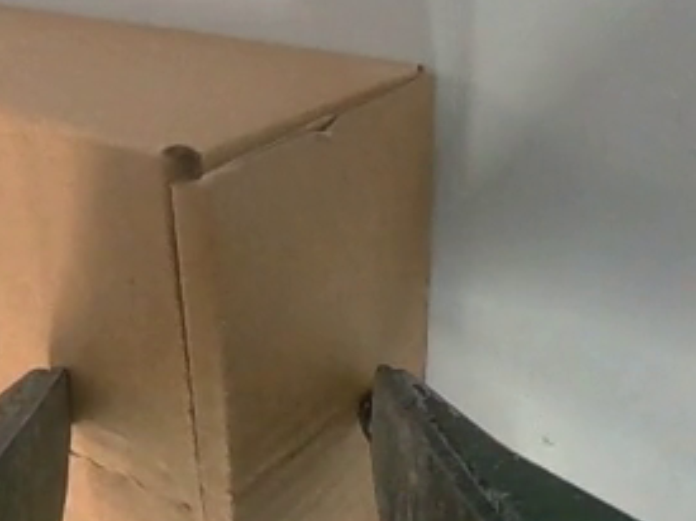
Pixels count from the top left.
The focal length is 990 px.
Estimate the distance that separates the spot at (213, 231) and the spot at (532, 92). (Unit: metres) Leave out the unit.
0.051
Estimate the distance that separates the spot at (522, 173) and the spot at (155, 135). (Unit: metres) Leave out the unit.
0.055
Estimate the distance that separates the spot at (687, 405) and the spot at (244, 512). (Unit: metres) Leave out the unit.
0.065
Which sits further from the lens, the spot at (213, 231) or the spot at (522, 173)?
spot at (522, 173)
